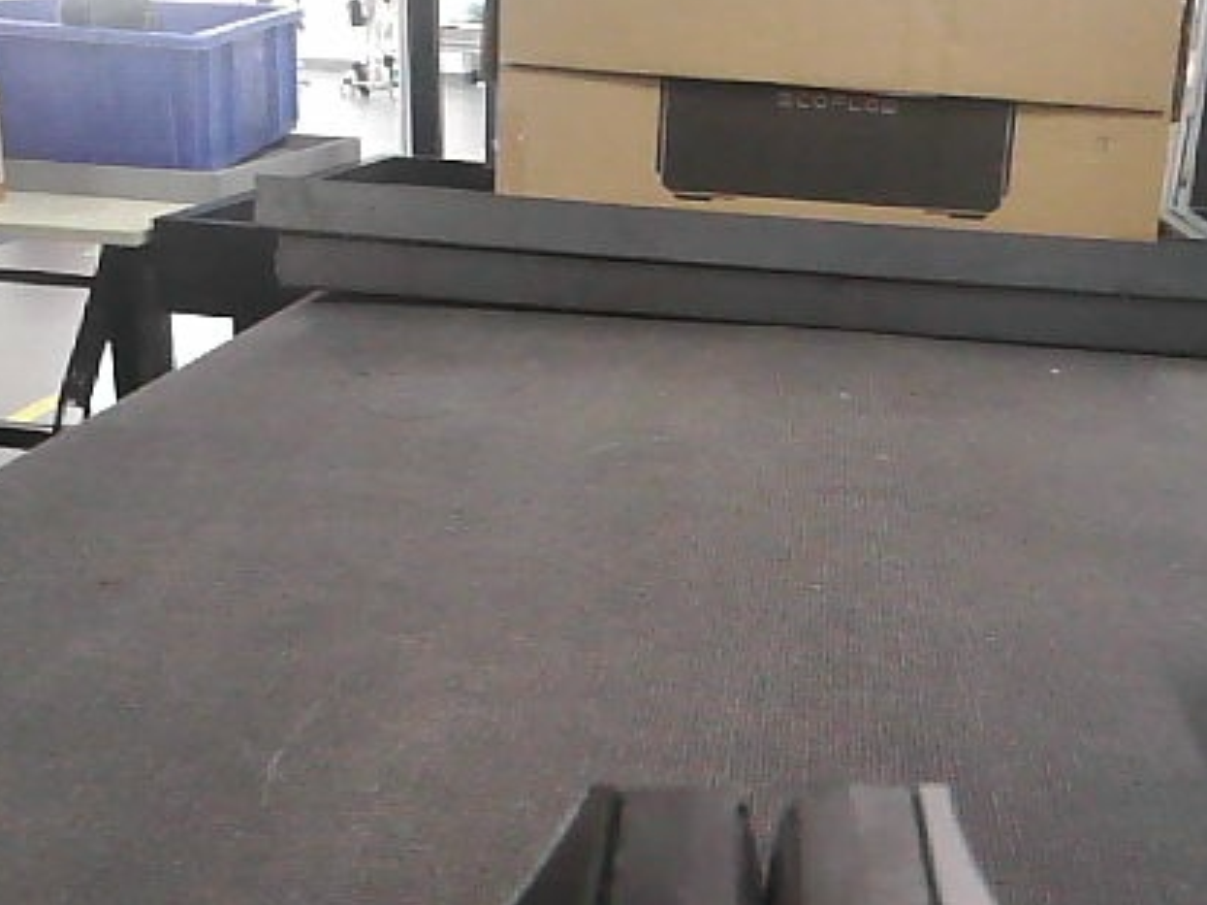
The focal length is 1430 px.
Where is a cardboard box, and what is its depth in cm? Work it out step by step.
Position in the image: (839, 45)
Endpoints: (495, 28), (1180, 79)
Span in pixels = √((1180 - 495)² + (79 - 28)²) = 687 px
Physical span ≈ 47.3 cm
Depth = focal length × physical span / span in pixels = 1430 × 47.3 / 687 = 98.5 cm
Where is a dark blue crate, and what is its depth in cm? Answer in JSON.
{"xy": [109, 88], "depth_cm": 152.9}
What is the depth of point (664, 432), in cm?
76.9
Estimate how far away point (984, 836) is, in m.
0.421
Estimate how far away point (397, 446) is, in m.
0.729
